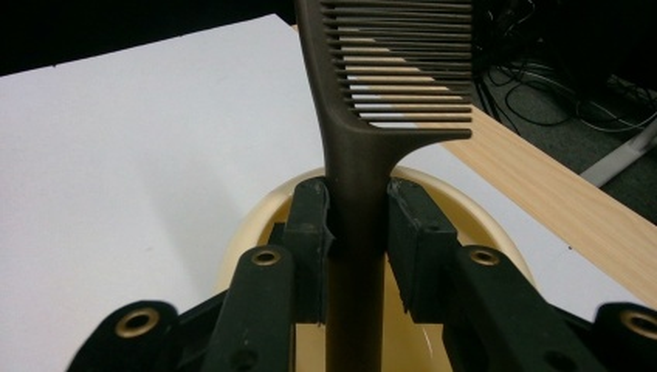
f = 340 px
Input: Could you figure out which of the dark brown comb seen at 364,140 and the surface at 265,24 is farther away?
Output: The surface at 265,24
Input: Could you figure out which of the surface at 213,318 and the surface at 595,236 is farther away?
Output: The surface at 595,236
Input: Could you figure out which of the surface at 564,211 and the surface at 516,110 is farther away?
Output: The surface at 516,110
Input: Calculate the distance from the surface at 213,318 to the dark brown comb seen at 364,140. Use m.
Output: Roughly 0.056 meters
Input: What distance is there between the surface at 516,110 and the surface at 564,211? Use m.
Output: Roughly 1.377 meters
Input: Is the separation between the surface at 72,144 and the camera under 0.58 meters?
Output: Yes
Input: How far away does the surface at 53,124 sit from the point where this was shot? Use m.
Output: Roughly 0.278 meters
